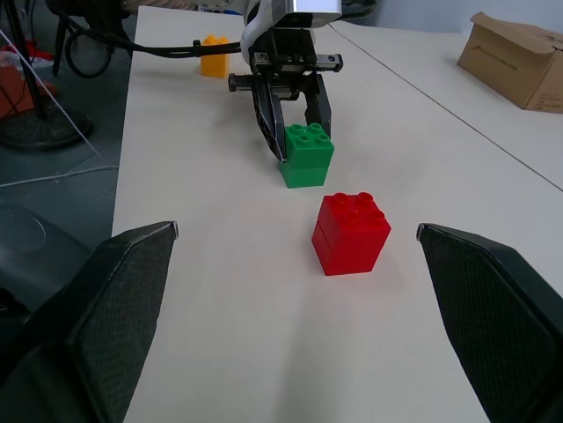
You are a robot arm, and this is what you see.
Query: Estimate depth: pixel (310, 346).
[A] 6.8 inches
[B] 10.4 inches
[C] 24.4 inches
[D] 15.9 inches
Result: [A] 6.8 inches
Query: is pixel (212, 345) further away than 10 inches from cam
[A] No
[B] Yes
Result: [A] No
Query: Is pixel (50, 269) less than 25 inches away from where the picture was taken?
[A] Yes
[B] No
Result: [A] Yes
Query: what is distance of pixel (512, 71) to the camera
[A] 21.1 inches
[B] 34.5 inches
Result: [A] 21.1 inches
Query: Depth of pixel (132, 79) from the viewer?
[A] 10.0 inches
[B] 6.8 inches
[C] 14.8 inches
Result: [C] 14.8 inches
